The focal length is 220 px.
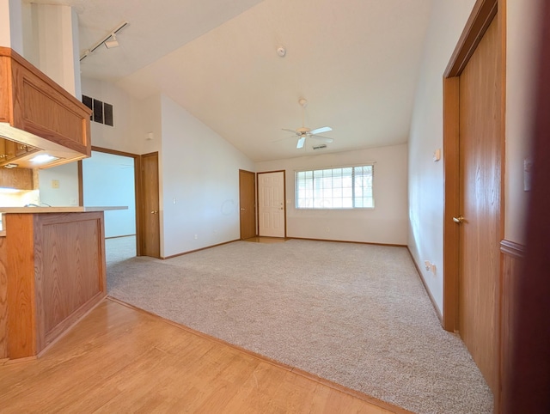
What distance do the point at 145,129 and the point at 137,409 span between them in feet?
15.2

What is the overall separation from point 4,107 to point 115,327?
6.07 feet

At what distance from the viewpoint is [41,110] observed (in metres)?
1.92

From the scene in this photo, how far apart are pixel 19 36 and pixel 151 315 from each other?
2.73 metres

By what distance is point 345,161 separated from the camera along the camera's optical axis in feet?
18.5

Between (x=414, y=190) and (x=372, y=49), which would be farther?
(x=414, y=190)

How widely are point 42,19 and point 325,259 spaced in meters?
4.98

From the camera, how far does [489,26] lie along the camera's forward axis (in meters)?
1.21

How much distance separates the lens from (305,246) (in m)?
5.22

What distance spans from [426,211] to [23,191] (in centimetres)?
584

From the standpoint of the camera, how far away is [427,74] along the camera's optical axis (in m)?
2.50

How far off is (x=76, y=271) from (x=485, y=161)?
10.7ft

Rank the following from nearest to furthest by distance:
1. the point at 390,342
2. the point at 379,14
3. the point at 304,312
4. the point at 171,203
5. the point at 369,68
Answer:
the point at 390,342 < the point at 304,312 < the point at 379,14 < the point at 369,68 < the point at 171,203

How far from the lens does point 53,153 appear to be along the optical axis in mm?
2473

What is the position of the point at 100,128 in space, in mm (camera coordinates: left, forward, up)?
(3180, 3982, 1437)

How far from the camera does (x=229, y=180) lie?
19.3 ft

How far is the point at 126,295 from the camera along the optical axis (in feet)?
8.25

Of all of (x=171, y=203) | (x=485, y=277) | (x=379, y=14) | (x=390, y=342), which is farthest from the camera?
(x=171, y=203)

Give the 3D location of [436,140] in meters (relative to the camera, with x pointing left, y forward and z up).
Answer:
(-1.53, 2.07, 0.63)

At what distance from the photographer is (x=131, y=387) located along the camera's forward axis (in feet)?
4.05

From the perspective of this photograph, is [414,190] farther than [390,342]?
Yes

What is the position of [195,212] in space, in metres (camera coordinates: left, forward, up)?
(1.77, 4.86, -0.12)

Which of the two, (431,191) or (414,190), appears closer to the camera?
(431,191)
